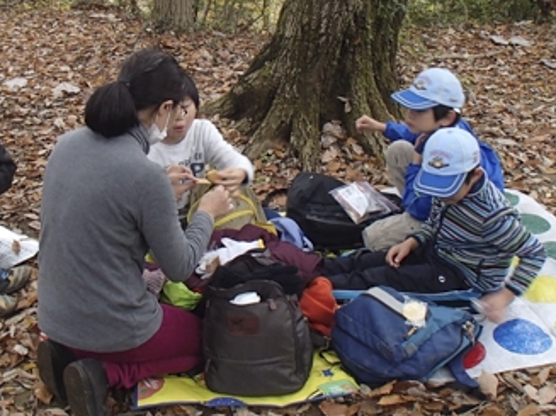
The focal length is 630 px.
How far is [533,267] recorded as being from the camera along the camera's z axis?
361 cm

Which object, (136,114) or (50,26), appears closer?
(136,114)

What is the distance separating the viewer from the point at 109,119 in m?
2.43

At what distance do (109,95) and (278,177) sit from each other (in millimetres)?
2686

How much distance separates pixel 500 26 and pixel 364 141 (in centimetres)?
537

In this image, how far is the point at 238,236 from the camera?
373cm

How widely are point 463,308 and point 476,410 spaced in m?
0.67

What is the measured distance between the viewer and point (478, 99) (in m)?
6.77

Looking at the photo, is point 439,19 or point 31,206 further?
point 439,19

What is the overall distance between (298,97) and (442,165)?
7.12 feet

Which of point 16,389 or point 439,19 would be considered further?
point 439,19

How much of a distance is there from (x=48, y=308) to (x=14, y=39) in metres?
6.14

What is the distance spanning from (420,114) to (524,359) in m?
1.45

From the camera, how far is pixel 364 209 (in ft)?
14.0

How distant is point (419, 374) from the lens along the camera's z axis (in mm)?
3229

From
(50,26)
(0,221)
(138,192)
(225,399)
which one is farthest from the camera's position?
(50,26)

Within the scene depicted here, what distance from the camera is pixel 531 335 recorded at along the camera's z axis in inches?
145

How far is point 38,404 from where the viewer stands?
3.09m

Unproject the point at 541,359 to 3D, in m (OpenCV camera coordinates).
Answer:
(1.34, 0.76, 3.51)

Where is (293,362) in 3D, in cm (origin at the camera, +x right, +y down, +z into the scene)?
(6, 72, 309)

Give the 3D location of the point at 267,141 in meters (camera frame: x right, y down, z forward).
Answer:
(-0.09, -0.55, 5.21)

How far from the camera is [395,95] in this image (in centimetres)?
392

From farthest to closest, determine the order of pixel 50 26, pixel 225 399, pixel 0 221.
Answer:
pixel 50 26
pixel 0 221
pixel 225 399
